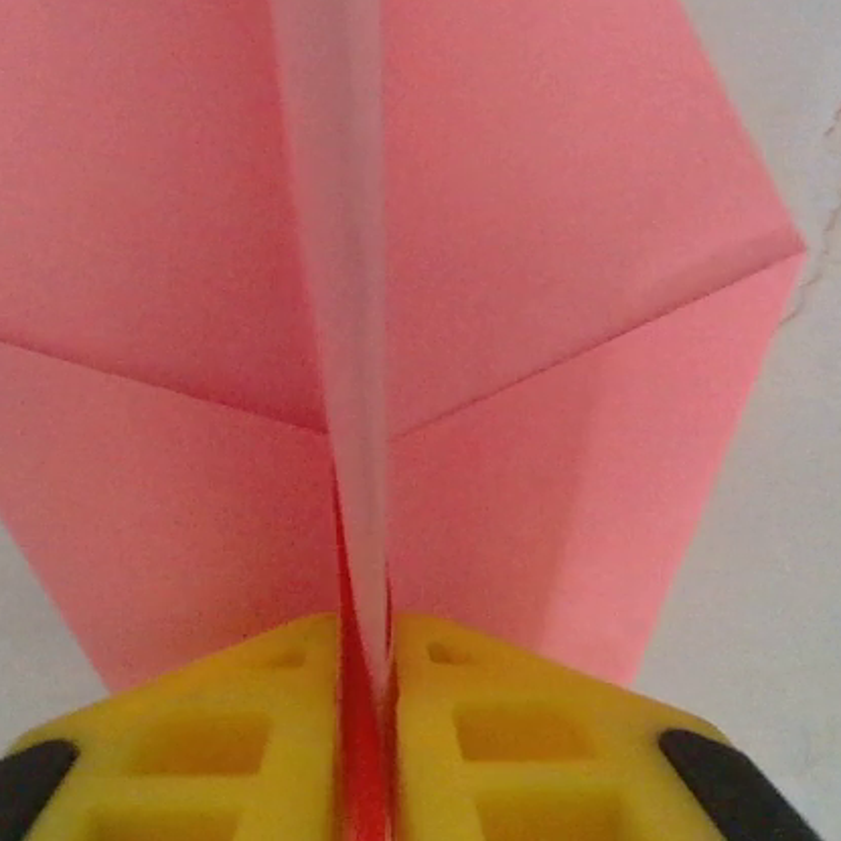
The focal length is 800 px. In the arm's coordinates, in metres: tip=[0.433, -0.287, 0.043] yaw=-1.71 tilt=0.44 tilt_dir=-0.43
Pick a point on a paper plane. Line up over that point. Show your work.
Paper plane: at (313, 258)
Where the gripper would land: (347, 598)
Offset right in the picture ≈ -0.004 m
Offset up in the picture ≈ 0.049 m
Picture right, in the arm's axes = (cos(yaw), sin(yaw)) = (cos(-1.71), sin(-1.71)) = (-0.139, -0.990)
Picture up, in the arm's axes = (-sin(yaw), cos(yaw)) = (0.990, -0.139)
Move = offset right * picture right + offset up * picture up = -0.004 * (-0.139, -0.990) + 0.049 * (0.990, -0.139) = (0.049, -0.003) m
Goal = tip + move = (0.433, -0.287) + (0.049, -0.003) = (0.482, -0.290) m
Distance to move = sqrt(0.049^2 + (-0.003)^2) = 0.049 m
Lined up to begin with (within 0.02 m)? 0.049 >= 0.02, so no
